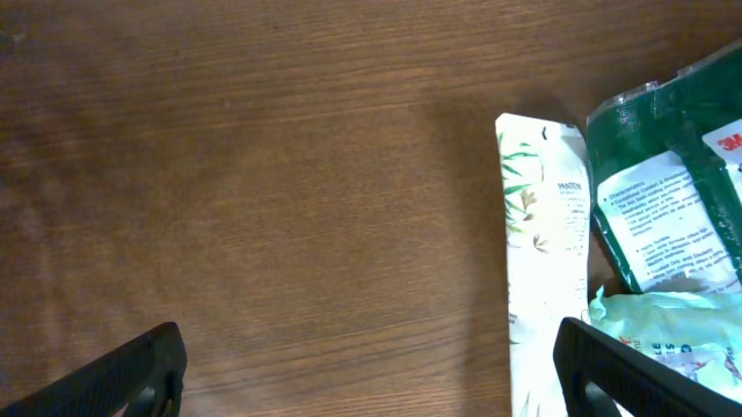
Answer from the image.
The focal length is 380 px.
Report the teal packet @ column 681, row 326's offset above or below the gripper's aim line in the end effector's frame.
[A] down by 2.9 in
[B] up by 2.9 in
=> [A]
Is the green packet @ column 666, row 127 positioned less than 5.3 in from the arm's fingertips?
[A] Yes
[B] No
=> [B]
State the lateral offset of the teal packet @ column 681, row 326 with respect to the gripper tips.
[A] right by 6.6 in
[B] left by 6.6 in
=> [A]
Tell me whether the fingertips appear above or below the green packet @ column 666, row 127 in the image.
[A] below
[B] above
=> [A]
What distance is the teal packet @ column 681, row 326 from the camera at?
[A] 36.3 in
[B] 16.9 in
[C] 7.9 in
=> [C]
